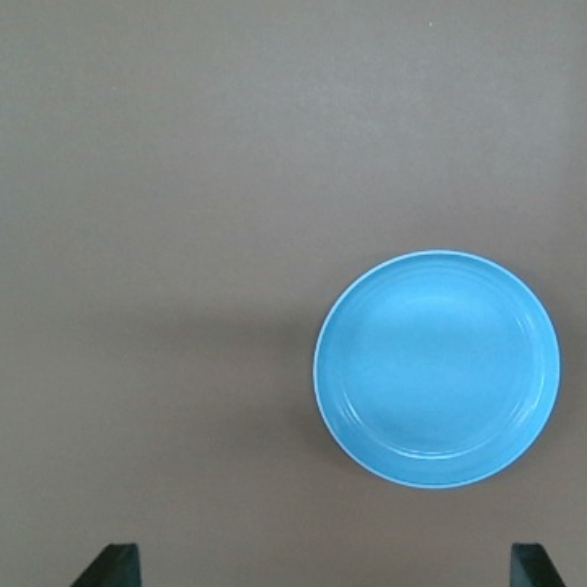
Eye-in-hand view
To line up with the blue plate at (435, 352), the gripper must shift right.
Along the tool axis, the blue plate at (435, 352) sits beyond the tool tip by 35.9 centimetres.
